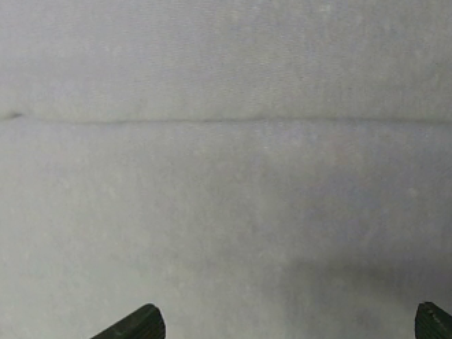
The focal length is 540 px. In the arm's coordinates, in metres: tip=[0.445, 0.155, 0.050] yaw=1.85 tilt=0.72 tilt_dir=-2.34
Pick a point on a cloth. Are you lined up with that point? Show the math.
Cloth: at (286, 242)
Going straight down, the gripper lands at: (327, 280)
Error right in the image ≈ -0.014 m
Error up in the image ≈ 0.011 m
Image right, in the arm's axes = (cos(yaw), sin(yaw)) = (cos(1.85), sin(1.85)) = (-0.276, 0.961)
Image up, in the arm's axes = (-sin(yaw), cos(yaw)) = (-0.961, -0.276)
Move = error right * image right + error up * image up = -0.014 * (-0.276, 0.961) + 0.011 * (-0.961, -0.276) = (-0.007, -0.016) m
Target = tip + move = (0.445, 0.155) + (-0.007, -0.016) = (0.438, 0.139) m
Distance to move = sqrt((-0.007)^2 + (-0.016)^2) = 0.017 m
Lined up (within 0.02 m)? 0.017 < 0.02, so yes
